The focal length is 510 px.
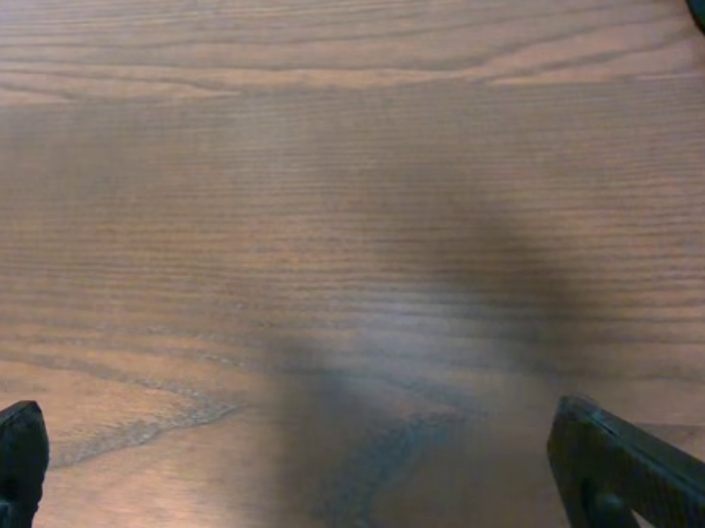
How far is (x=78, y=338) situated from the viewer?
21.2 centimetres

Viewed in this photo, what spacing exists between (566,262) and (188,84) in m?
0.23

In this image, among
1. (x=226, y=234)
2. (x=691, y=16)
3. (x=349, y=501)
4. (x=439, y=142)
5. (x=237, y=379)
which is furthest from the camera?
(x=691, y=16)

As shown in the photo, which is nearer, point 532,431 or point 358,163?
point 532,431

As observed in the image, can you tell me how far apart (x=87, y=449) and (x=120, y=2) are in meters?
0.32

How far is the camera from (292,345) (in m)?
0.21

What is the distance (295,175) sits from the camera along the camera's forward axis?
10.17 inches

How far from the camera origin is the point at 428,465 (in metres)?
0.18

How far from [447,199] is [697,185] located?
112mm

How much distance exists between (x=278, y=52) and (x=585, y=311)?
0.739 feet

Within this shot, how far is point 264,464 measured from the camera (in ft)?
0.61

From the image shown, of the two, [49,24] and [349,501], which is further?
[49,24]

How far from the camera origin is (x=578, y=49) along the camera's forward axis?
0.30 metres

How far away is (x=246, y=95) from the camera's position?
29.2cm

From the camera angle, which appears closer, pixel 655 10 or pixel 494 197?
pixel 494 197

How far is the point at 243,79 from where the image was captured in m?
0.30

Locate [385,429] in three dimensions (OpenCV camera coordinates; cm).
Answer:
(1.2, 6.1, 19.2)

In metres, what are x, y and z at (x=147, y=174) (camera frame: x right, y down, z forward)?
(-0.110, -0.048, 0.262)

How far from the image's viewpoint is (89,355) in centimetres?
20.8

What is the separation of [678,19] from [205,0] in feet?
0.97

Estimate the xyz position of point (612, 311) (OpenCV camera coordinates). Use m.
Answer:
(0.103, 0.019, 0.216)

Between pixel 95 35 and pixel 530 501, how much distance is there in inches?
14.44

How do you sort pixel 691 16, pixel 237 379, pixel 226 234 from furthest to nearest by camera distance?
pixel 691 16
pixel 226 234
pixel 237 379
